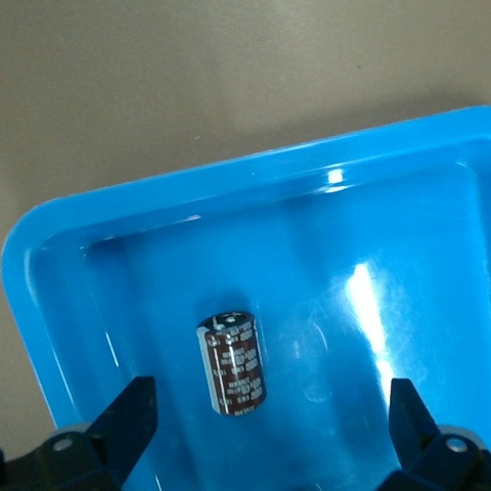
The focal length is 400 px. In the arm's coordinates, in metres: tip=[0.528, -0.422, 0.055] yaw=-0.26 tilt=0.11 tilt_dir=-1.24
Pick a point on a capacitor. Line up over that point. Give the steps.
Capacitor: pixel (227, 335)
Going straight down, the gripper lands at: (272, 340)
Error right in the picture ≈ -0.022 m
Error up in the picture ≈ 0.015 m
Picture right, in the arm's axes = (cos(yaw), sin(yaw)) = (cos(-0.26), sin(-0.26)) = (0.966, -0.257)
Picture up, in the arm's axes = (-sin(yaw), cos(yaw)) = (0.257, 0.966)
Move = error right * picture right + error up * picture up = -0.022 * (0.966, -0.257) + 0.015 * (0.257, 0.966) = (-0.017, 0.020) m
New position = tip + move = (0.528, -0.422) + (-0.017, 0.020) = (0.511, -0.402) m
Length of the move = sqrt((-0.017)^2 + 0.020^2) = 0.026 m
Lined up to begin with (within 0.02 m)? 0.026 >= 0.02, so no
